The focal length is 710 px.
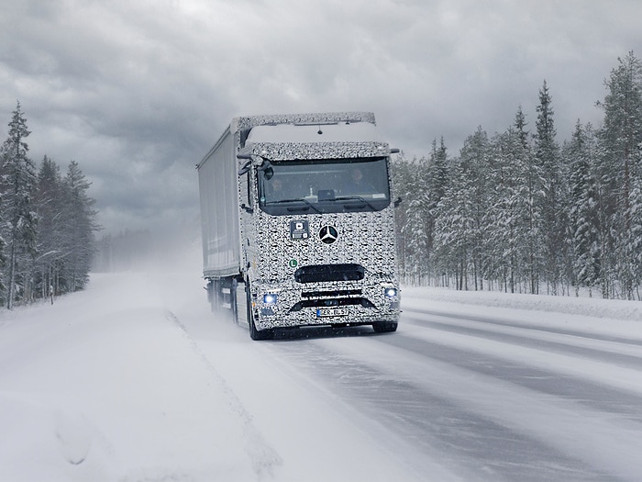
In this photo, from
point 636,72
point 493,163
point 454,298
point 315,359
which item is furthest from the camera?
point 493,163

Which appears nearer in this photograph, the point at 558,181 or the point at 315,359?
the point at 315,359

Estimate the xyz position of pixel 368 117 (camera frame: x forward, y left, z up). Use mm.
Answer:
(14484, -958, 2492)

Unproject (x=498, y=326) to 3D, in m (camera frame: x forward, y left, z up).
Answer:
(16.53, -4.11, -1.97)

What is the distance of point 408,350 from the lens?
11883mm

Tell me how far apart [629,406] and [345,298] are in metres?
7.03

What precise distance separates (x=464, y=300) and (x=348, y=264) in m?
16.3

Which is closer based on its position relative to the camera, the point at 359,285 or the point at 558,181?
the point at 359,285

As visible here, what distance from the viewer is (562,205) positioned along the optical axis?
212 ft

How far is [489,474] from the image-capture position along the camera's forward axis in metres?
4.61

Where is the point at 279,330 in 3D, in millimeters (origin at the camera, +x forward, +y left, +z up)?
(16734, 978, -2106)

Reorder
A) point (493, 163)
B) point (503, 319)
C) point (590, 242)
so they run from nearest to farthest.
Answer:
1. point (503, 319)
2. point (590, 242)
3. point (493, 163)

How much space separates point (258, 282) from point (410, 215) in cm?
6672

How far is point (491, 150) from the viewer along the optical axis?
2862 inches

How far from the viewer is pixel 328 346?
1290cm

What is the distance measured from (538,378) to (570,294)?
60.9 metres

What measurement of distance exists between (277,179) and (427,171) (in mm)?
65555

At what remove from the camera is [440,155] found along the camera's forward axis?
73.2 m

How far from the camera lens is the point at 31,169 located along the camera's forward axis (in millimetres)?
61031

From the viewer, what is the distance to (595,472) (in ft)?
15.0

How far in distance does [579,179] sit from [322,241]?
168 ft

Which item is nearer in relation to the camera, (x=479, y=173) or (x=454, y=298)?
(x=454, y=298)

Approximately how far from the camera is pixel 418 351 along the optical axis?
1173cm
